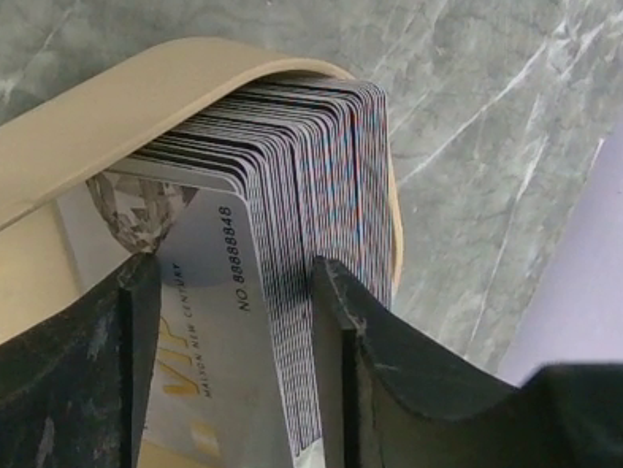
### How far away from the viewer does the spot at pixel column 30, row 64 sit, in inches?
5.8in

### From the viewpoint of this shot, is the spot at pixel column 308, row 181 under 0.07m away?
No

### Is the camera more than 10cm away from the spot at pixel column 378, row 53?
Yes

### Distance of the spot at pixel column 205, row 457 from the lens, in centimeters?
18.1cm

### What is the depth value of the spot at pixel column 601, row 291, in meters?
0.402m

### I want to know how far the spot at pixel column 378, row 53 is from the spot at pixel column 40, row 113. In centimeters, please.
11.7cm

